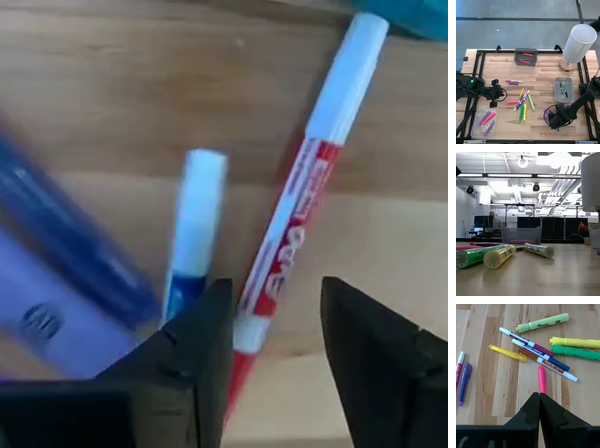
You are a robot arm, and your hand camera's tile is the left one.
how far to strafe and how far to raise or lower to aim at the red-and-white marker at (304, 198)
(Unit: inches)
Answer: right 0.2 / up 1.0
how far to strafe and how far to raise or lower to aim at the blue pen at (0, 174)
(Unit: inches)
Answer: left 2.6 / up 1.4
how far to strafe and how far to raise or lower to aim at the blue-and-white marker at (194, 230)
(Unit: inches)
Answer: left 0.9 / up 0.7
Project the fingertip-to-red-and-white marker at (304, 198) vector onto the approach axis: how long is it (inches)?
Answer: 0.3
